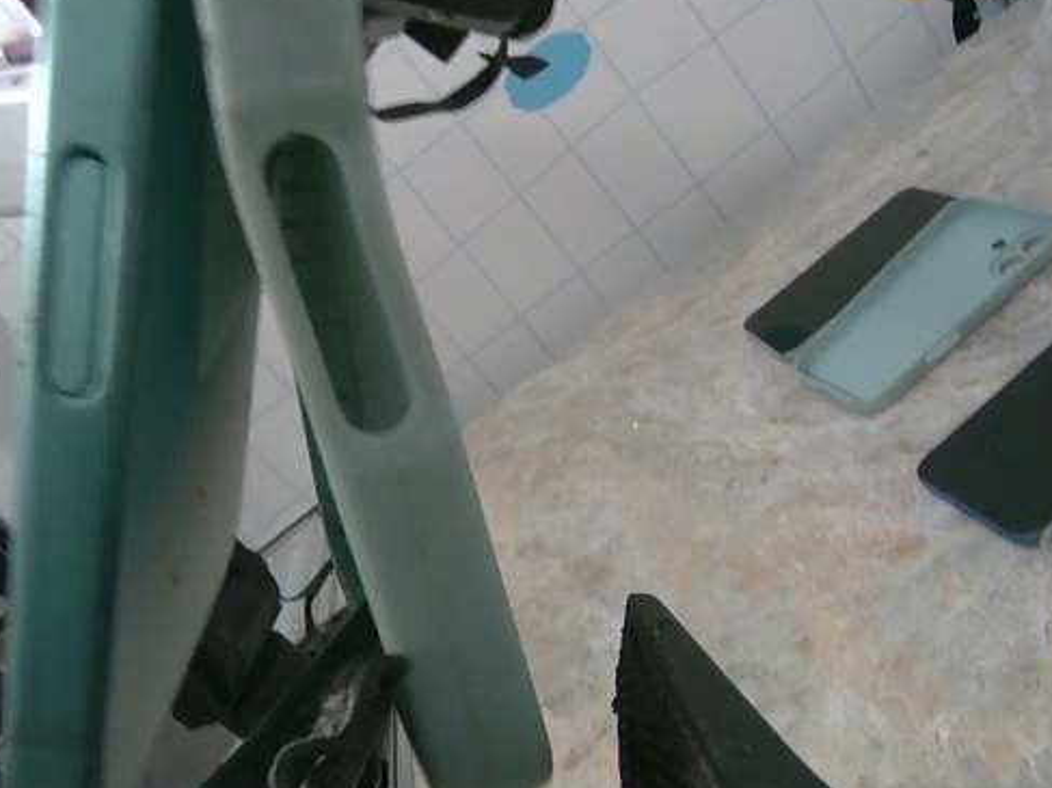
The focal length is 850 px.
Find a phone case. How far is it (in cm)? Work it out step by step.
Location: (981, 249)
Edges: (825, 391), (1026, 208)
Size in pixels = sqrt((1026 - 825)^2 + (391 - 208)^2) = 272 px
Real size ≈ 15.2 cm
Distance from the camera = focal length * real size / size in pixels = 850 * 15.2 / 272 = 47.5 cm
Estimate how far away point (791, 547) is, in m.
0.41
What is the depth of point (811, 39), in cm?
75.1
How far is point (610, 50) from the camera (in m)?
0.73
